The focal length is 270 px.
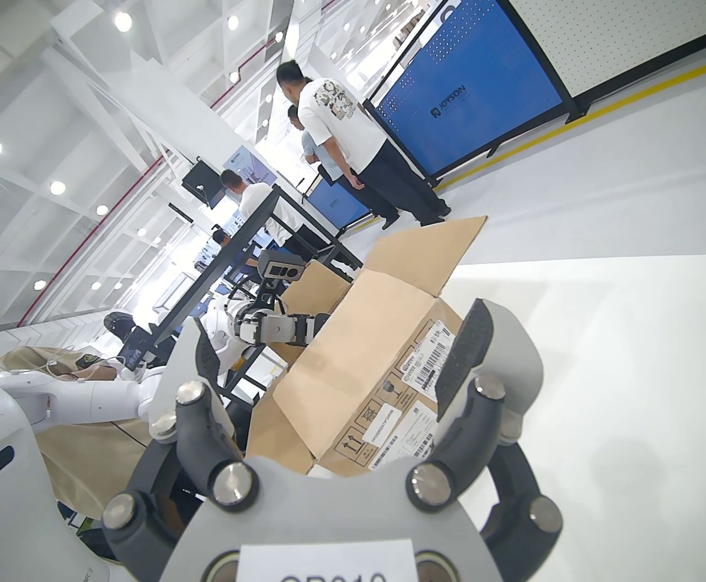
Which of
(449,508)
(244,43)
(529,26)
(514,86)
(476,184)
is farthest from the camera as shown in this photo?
(244,43)

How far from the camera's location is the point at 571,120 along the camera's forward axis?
1740 mm

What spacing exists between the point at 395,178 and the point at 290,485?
2073 millimetres

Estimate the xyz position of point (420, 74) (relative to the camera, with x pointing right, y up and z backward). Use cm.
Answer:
(65.0, 185.0, -212.5)

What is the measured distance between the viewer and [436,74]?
2.045m

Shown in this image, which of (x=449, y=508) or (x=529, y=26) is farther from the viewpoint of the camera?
(x=529, y=26)

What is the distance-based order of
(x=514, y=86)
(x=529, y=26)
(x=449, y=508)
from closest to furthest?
(x=449, y=508), (x=529, y=26), (x=514, y=86)

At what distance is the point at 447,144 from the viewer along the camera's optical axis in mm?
2543

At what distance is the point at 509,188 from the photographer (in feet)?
5.974

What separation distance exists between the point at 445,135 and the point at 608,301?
2744 millimetres

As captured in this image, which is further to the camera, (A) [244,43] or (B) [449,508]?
(A) [244,43]

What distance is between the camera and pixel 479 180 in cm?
226.0

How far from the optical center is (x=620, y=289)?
29.6 centimetres

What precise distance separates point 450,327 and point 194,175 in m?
4.402

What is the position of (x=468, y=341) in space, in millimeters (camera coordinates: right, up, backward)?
(43, -17, -91)

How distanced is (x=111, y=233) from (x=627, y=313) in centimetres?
684.7

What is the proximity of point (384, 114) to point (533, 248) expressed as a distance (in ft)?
7.147

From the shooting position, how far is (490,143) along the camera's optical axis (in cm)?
229.6

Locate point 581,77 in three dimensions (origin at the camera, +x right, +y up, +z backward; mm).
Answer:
(1564, 1418, -1531)

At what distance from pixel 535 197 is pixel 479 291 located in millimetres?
1506

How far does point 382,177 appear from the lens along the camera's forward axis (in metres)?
1.893

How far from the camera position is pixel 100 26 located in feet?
9.966

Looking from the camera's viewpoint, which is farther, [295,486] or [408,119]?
[408,119]
